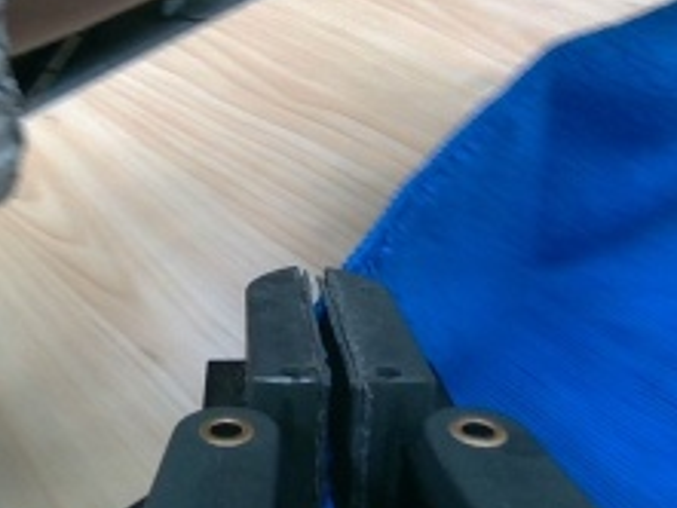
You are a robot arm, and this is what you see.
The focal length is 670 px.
How far is the spot at (71, 127) from where the picture was taken? Answer: 31.2 centimeters
Please estimate how far the spot at (139, 56) lies from the spot at (626, 347). Answer: 27.5 centimeters
How far from the camera would you say the spot at (222, 172) is? Answer: 28.3 centimeters
What distance is the spot at (461, 384) from the camera at? Answer: 20.9 centimeters
Need depth of the spot at (350, 102) from the camera. Answer: 31.4 centimeters
Camera distance of the spot at (344, 157)? Answer: 28.6 centimeters
Measure the spot at (350, 102) to the spot at (461, 384), straight line. Answer: 15.6 centimeters
What's the distance from my viewpoint to the spot at (139, 56)? Answer: 35.3 centimeters
